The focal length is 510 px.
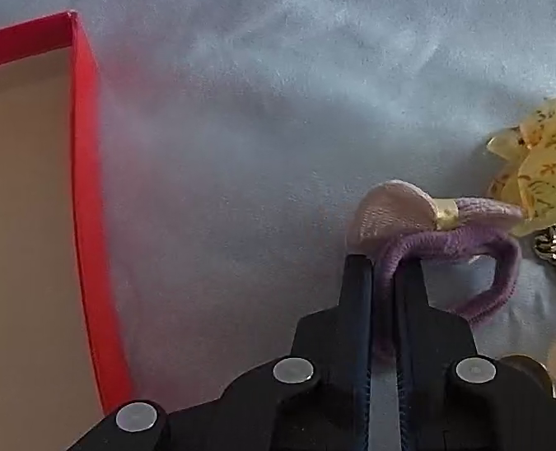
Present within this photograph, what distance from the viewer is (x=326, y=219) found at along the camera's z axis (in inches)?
5.54

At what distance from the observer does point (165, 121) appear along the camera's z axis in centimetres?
15.6

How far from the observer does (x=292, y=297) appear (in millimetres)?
135

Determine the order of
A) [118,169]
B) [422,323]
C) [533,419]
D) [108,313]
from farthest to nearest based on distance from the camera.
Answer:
[118,169], [108,313], [422,323], [533,419]

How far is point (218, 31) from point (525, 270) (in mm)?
123

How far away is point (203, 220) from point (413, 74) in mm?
79

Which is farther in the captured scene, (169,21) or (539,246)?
(169,21)

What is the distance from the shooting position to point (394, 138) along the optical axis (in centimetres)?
14.6

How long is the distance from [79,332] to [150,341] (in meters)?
0.021

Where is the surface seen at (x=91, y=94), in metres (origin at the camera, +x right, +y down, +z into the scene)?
(-0.061, -0.039, 0.151)

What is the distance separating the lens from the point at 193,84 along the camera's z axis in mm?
158

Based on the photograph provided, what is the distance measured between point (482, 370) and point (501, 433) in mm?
15

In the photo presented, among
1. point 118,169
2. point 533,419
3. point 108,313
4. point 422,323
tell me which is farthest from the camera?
point 118,169

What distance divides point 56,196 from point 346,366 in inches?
4.19

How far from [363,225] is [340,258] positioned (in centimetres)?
1.7

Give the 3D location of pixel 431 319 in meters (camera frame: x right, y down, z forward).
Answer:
(0.030, 0.019, 0.098)

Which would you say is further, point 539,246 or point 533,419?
point 539,246

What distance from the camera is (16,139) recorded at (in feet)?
0.513

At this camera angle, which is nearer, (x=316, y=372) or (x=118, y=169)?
(x=316, y=372)

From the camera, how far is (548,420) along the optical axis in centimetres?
6.6

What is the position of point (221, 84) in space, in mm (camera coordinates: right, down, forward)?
(-19, -44, 157)

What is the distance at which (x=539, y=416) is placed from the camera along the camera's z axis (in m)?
0.067

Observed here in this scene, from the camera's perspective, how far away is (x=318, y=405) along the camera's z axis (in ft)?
0.271
